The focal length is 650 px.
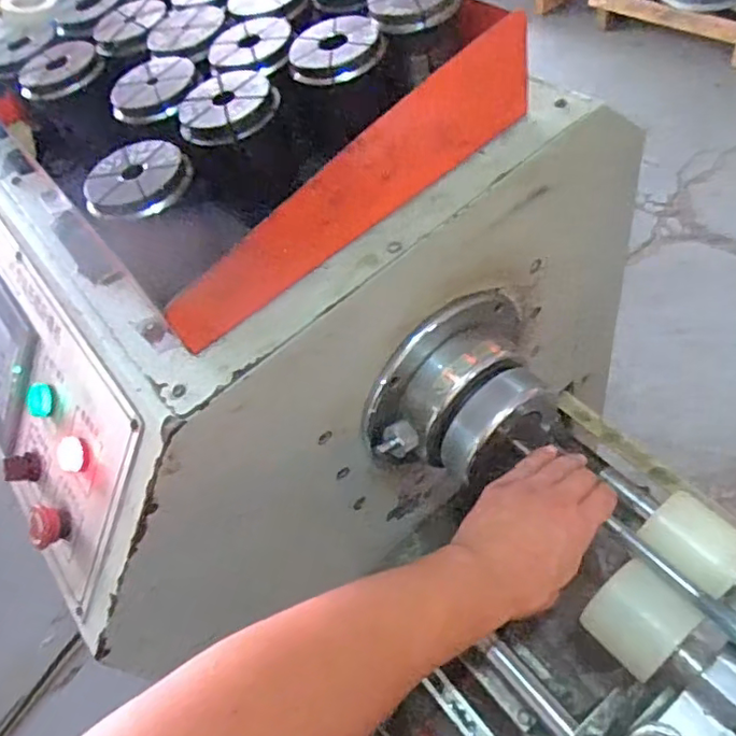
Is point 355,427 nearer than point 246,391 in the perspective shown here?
No

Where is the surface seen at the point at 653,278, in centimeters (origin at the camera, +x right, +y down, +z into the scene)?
(76.1, -23.9, 172.5)

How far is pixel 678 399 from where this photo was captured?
176.8 cm

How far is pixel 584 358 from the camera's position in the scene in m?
0.832

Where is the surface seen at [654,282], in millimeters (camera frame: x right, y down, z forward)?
(765, -228, 1727)

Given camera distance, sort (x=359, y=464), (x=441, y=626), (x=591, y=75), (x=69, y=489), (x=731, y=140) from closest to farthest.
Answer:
1. (x=441, y=626)
2. (x=69, y=489)
3. (x=359, y=464)
4. (x=731, y=140)
5. (x=591, y=75)

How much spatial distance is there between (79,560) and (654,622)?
0.458 metres

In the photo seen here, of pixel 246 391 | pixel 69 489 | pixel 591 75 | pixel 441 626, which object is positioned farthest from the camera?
pixel 591 75

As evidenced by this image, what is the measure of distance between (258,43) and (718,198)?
1.788 m

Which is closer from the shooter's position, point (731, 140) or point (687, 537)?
point (687, 537)

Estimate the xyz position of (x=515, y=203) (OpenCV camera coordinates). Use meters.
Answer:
(0.124, -0.138, 0.544)

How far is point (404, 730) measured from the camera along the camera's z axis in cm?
123.4

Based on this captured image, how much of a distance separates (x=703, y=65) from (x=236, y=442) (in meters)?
2.496

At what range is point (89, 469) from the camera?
51.7 centimetres

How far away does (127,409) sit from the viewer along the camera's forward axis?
0.472 meters

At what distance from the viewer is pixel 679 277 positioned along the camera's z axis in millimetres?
1704

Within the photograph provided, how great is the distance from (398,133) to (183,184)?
157 millimetres

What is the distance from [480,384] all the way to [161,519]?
0.909 feet

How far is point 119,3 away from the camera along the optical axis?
607mm

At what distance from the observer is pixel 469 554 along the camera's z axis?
0.452 meters

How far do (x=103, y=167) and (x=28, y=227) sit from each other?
227mm

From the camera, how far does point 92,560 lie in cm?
53.1

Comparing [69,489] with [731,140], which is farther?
[731,140]
